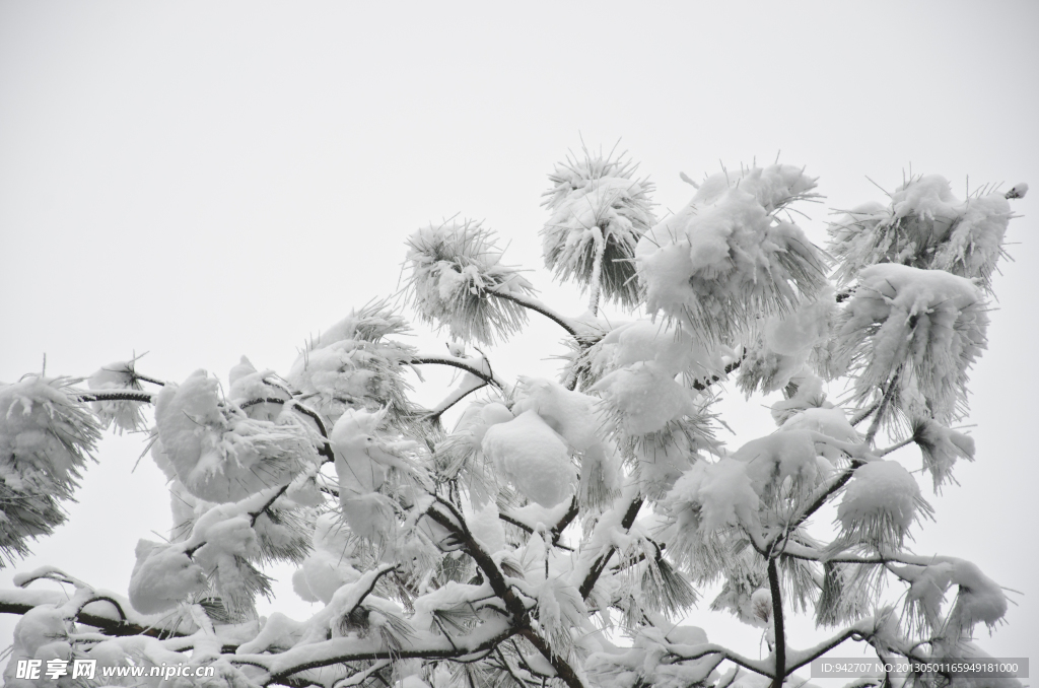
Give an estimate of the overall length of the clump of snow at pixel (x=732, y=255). 25.5 centimetres end to end.
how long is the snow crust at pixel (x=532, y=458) I'd say 13.3 centimetres.
